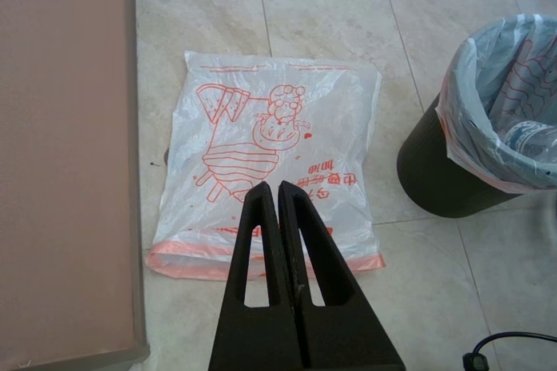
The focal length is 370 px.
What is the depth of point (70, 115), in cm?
45.1
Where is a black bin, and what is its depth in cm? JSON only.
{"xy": [441, 183], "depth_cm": 62.8}
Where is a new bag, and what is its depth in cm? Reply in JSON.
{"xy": [266, 142], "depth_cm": 72.4}
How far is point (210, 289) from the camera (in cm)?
66.1
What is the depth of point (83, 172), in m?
0.469
